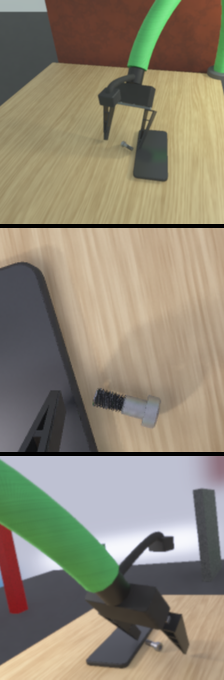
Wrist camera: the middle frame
Operator: If I drew a straight line from the bolt @ (x=129, y=405) to the phone @ (x=1, y=390), how long would it be?
[A] 9.9 cm
[B] 6.7 cm
Robot: B
Operator: How far does the camera sit from the spot at pixel (x=94, y=233)?
[A] 25.5 cm
[B] 15.8 cm
Robot: B
Operator: Let me know the depth of the bolt @ (x=129, y=405).
[A] 24.3 cm
[B] 66.4 cm
[C] 14.7 cm
[D] 40.1 cm
Robot: C
Operator: What's the distance to the phone @ (x=1, y=390) from the camera position?
[A] 16.0 cm
[B] 4.0 cm
[C] 2.0 cm
[D] 8.0 cm
Robot: A
Operator: I'd like the distance from the camera to the spot at pixel (x=177, y=382).
[A] 15.5 cm
[B] 25.9 cm
Robot: A
Operator: How far from the spot at pixel (x=0, y=347) is the spot at pixel (x=177, y=382)?
[A] 9.3 cm
[B] 20.0 cm
[C] 43.3 cm
[D] 93.8 cm
Robot: A
